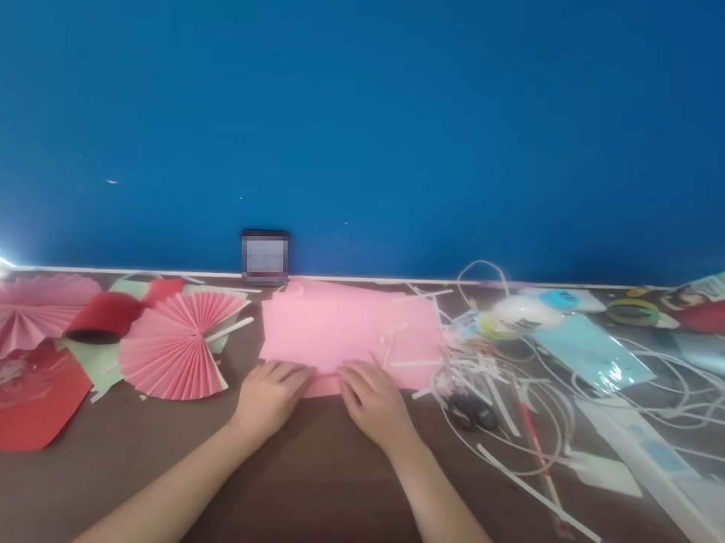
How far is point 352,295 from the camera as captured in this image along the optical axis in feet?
1.611

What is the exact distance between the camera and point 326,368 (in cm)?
36.3

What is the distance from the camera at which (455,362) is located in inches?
17.64

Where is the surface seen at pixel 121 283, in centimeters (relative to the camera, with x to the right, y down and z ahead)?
(-43.8, 3.1, 34.5)

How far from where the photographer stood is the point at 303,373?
312mm

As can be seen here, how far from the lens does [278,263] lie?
1.376 ft

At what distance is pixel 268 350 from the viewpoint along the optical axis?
36.1 cm

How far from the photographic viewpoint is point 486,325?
40.8 cm

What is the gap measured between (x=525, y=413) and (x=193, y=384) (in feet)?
1.557

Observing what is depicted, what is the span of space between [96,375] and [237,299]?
0.232 metres

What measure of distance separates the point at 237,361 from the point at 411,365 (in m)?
0.273

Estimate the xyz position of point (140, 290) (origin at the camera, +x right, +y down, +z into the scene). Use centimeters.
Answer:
(-39.6, 4.6, 34.6)

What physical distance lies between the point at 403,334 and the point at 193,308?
36.2 cm

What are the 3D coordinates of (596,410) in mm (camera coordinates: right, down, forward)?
(330, 273, 465)

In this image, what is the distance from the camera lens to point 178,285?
1.228 feet

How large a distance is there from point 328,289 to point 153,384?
33.9 centimetres

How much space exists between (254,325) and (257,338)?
3.0 centimetres

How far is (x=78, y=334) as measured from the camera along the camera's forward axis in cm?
23.6
